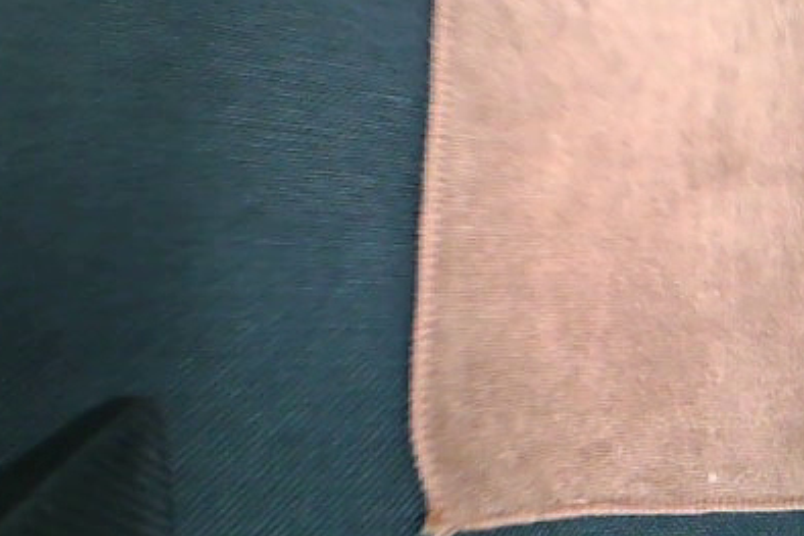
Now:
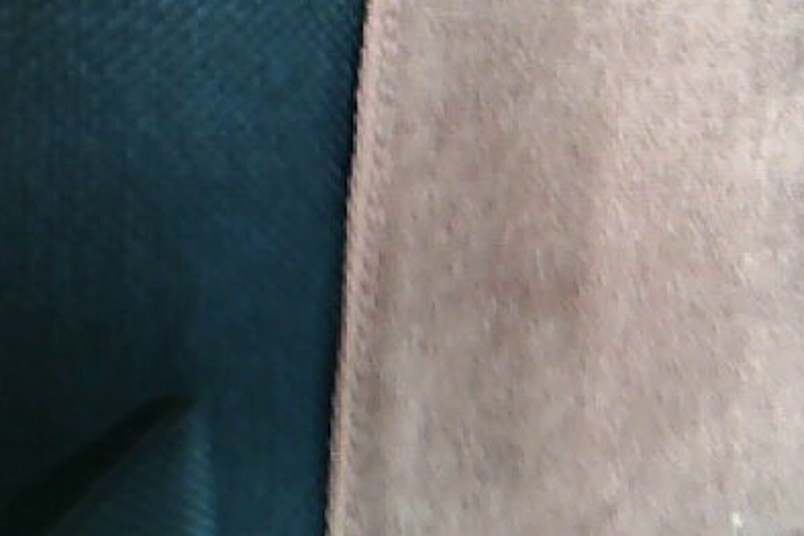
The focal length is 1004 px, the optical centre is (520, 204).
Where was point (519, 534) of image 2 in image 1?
[537, 446]
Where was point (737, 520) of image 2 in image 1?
[714, 479]
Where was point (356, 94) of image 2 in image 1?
[421, 175]
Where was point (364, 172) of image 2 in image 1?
[426, 215]
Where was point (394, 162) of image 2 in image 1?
[445, 211]
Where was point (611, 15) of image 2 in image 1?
[577, 139]
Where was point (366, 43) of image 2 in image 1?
[426, 150]
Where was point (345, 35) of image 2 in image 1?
[417, 147]
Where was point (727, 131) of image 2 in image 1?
[672, 212]
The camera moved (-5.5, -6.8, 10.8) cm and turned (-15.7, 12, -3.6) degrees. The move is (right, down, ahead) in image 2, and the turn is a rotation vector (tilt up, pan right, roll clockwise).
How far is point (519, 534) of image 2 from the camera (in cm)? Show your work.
In image 1: (537, 446)
Lens distortion: small
With the camera's turn undone = (537, 446) rotated by (15.7, -12, 3.6) degrees = (319, 161)
Shift in y = 161 − 534 = -373 px
Pixels from centre = 161 − 204 = -43 px
Depth = (focal length × move down − pixels from centre × move ahead) ÷ shift = (1004 × (-6.8) − (-43) × 10.8) ÷ (-373) = (-6827.2 − (-464.4)) ÷ (-373) = -6362.8 ÷ (-373) = 17.1 cm
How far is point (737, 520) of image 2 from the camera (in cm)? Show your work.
In image 1: (714, 479)
Lens distortion: small
With the camera's turn undone = (714, 479) rotated by (15.7, -12, 3.6) degrees = (489, 199)
Shift in y = 199 − 520 = -321 px
Pixels from centre = 199 − 204 = -5 px
Depth = (focal length × move down − pixels from centre × move ahead) ÷ shift = (1004 × (-6.8) − (-5) × 10.8) ÷ (-321) = (-6827.2 − (-54)) ÷ (-321) = -6773.2 ÷ (-321) = 21.1 cm
